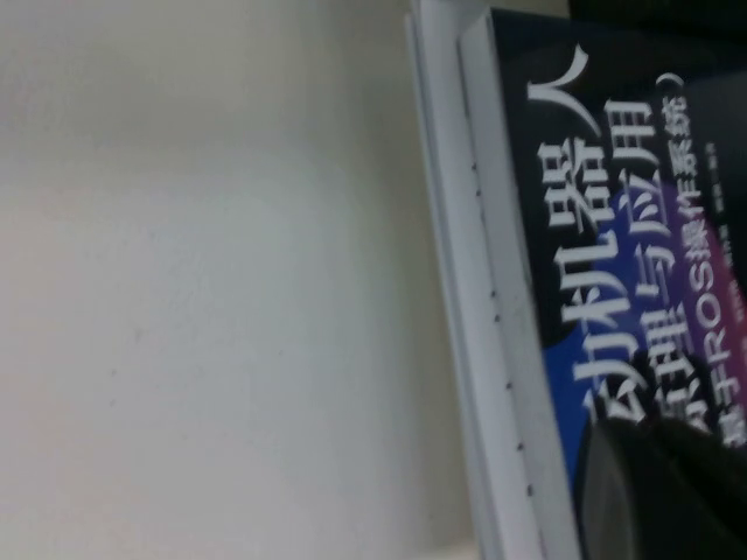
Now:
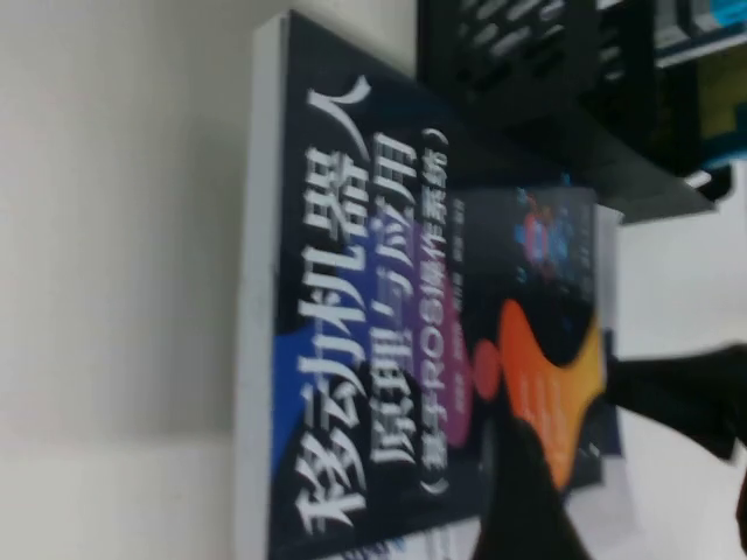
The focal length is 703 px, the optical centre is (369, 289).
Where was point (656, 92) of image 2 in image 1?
out of view
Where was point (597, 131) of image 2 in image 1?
out of view
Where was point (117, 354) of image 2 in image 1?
[277, 353]
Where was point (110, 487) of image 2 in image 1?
[290, 485]
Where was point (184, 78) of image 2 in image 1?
[304, 62]
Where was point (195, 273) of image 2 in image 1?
[344, 260]
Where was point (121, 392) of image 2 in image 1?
[288, 391]
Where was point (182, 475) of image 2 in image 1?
[362, 466]
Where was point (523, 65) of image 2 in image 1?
out of view
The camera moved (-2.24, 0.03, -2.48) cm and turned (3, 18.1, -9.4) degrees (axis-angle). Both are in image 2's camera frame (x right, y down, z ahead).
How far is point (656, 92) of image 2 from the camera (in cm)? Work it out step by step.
Same point in image 1: out of view, so can't triangulate
Estimated depth ~ 38.6 cm
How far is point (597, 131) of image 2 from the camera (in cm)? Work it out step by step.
Same point in image 1: out of view, so can't triangulate
Estimated depth ~ 34.8 cm
